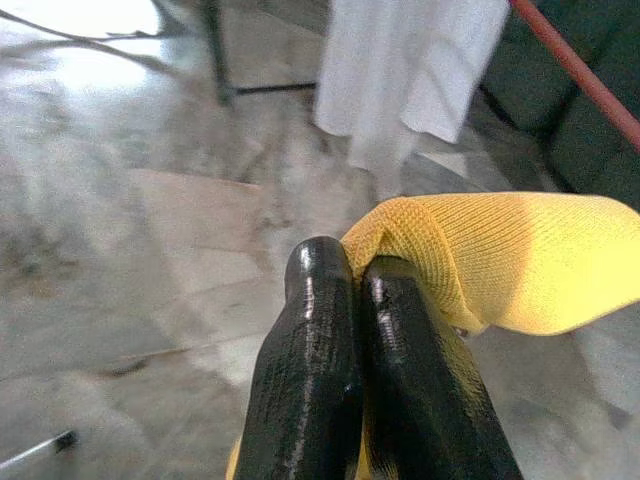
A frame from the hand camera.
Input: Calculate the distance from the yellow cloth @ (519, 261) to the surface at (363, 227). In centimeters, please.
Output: Taking depth into account, the yellow cloth @ (519, 261) and the surface at (363, 227) are 3.8 centimetres apart.
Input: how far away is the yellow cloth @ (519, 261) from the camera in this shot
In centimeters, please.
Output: Looking through the camera, the yellow cloth @ (519, 261) is about 9.6 centimetres away.
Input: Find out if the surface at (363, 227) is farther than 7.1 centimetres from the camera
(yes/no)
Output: yes
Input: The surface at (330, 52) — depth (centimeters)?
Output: In this image, the depth of the surface at (330, 52) is roughly 91.6 centimetres.
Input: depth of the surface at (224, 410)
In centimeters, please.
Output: In camera coordinates, the surface at (224, 410) has a depth of 73.0 centimetres.
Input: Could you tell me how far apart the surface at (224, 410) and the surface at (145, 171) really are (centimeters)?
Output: The distance of the surface at (224, 410) from the surface at (145, 171) is about 60.8 centimetres.
